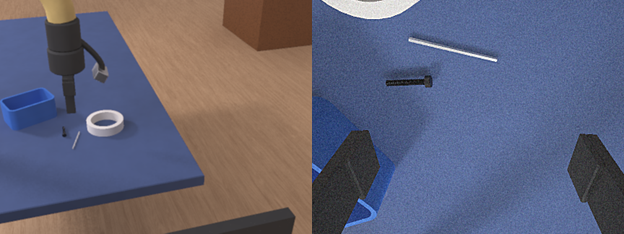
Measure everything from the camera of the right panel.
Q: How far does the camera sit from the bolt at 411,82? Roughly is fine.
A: About 20 centimeters.
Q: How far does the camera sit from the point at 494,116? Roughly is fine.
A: About 23 centimeters.
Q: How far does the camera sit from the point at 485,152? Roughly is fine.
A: About 26 centimeters.
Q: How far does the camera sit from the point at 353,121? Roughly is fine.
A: About 24 centimeters.
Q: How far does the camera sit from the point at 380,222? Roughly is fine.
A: About 38 centimeters.
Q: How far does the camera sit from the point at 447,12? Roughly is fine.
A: About 17 centimeters.
